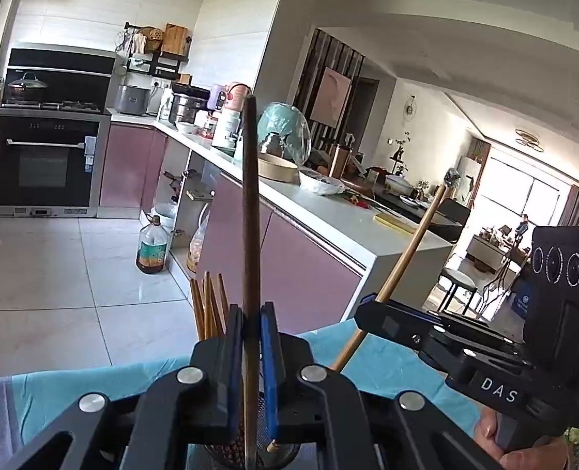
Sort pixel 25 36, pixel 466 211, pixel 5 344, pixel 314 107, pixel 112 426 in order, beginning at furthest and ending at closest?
pixel 314 107, pixel 466 211, pixel 25 36, pixel 5 344, pixel 112 426

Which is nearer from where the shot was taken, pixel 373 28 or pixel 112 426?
pixel 112 426

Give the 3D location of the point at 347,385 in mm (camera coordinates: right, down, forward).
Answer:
(16, 39, 75)

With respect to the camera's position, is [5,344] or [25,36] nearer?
[5,344]

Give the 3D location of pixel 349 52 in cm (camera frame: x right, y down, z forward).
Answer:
(85.8, -237.4, 364.1)

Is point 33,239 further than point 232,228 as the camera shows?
Yes

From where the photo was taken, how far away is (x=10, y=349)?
868 millimetres

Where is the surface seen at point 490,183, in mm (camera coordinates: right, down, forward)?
(4150, -1023, 5513)

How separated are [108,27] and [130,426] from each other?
2.925 metres

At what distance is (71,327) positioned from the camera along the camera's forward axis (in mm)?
1149

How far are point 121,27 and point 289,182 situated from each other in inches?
86.34

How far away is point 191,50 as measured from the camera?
2.390 meters

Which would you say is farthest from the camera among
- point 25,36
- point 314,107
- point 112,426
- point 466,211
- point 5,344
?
point 314,107

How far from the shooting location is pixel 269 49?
1.638m

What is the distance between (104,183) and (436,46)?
3.521m

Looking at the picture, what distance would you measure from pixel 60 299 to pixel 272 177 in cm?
120.5

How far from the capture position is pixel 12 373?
789 millimetres

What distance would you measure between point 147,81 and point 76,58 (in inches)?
27.36

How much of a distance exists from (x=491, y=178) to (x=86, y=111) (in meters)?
6.678

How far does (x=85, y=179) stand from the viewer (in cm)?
194.3

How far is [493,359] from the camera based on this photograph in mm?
134

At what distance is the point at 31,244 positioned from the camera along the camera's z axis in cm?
151.9

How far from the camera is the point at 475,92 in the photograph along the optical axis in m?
3.474
